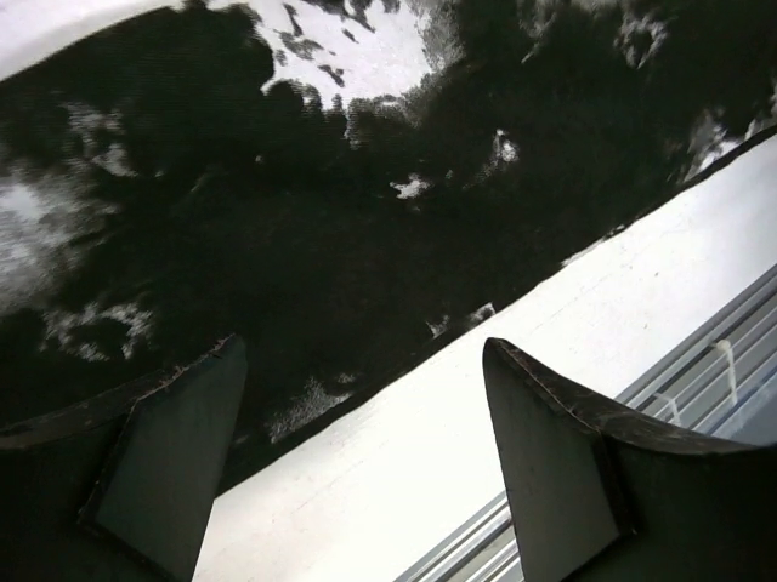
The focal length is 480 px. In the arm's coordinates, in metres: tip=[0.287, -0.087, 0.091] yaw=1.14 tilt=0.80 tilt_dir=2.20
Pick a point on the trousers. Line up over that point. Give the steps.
Trousers: at (304, 243)
Going straight down, the gripper lands at: (300, 305)
Offset right in the picture ≈ 0.001 m
Offset up in the picture ≈ 0.027 m
Picture right, in the arm's axes = (cos(yaw), sin(yaw)) = (cos(1.14), sin(1.14)) = (0.418, 0.909)
Picture up, in the arm's axes = (-sin(yaw), cos(yaw)) = (-0.909, 0.418)
Move = offset right × picture right + offset up × picture up = 0.001 × (0.418, 0.909) + 0.027 × (-0.909, 0.418) = (-0.024, 0.012) m
Target = tip + move = (0.287, -0.087) + (-0.024, 0.012) = (0.263, -0.075) m
Length of the move = √((-0.024)² + 0.012²) = 0.027 m
Already lined up (within 0.02 m)? 0.027 ≥ 0.02, so no
